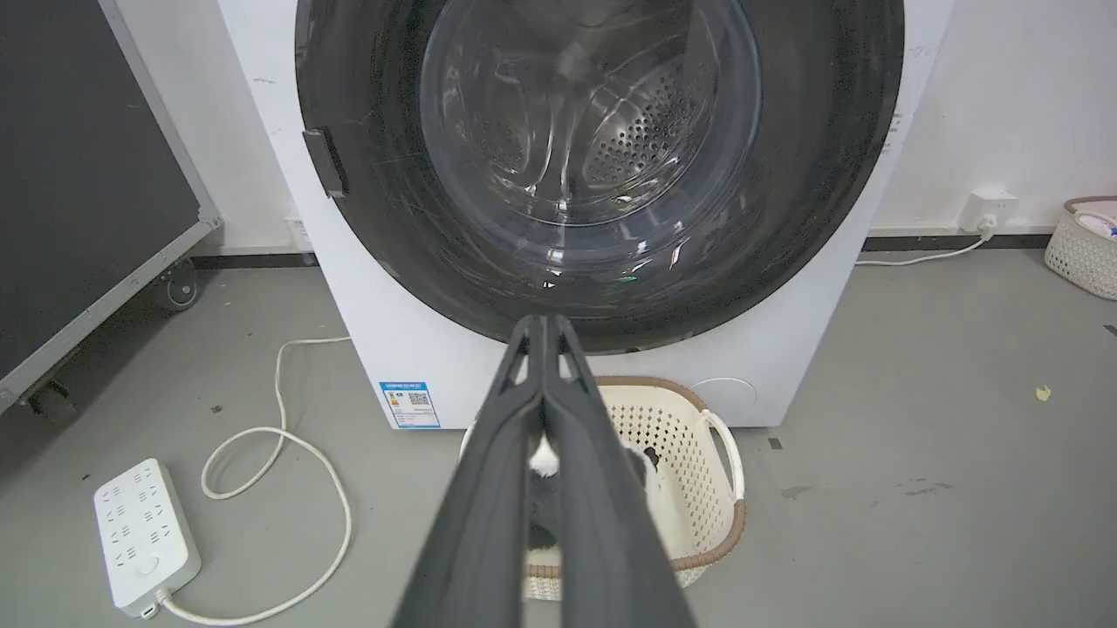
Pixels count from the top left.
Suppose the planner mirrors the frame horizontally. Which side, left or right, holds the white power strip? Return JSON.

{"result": "right"}

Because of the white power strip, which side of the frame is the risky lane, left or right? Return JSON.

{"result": "left"}

